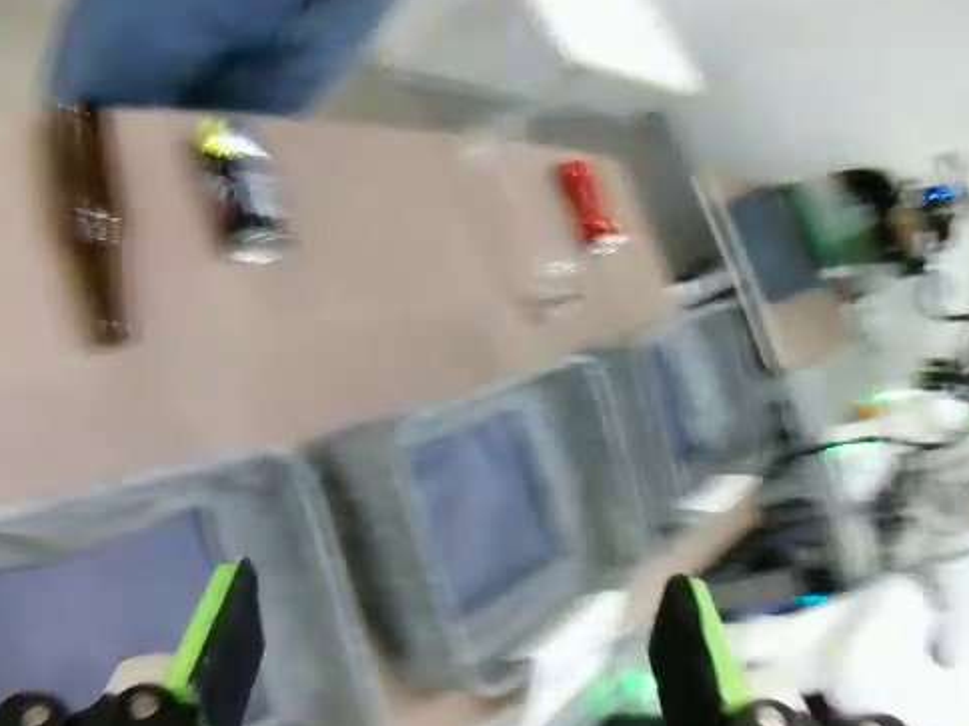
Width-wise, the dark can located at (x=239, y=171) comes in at 0.052 meters.
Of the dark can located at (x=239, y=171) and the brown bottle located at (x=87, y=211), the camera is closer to the brown bottle.
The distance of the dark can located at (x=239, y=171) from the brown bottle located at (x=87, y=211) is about 0.141 meters.
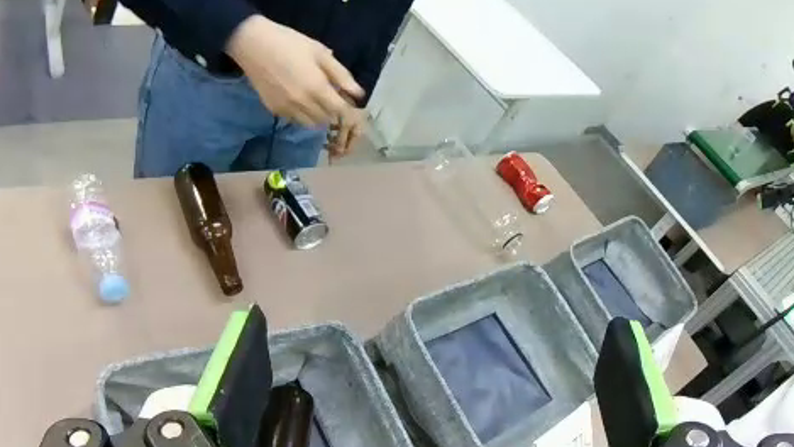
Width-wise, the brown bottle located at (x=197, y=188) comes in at 0.047 meters.
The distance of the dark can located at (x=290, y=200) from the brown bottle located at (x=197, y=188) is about 0.110 meters.
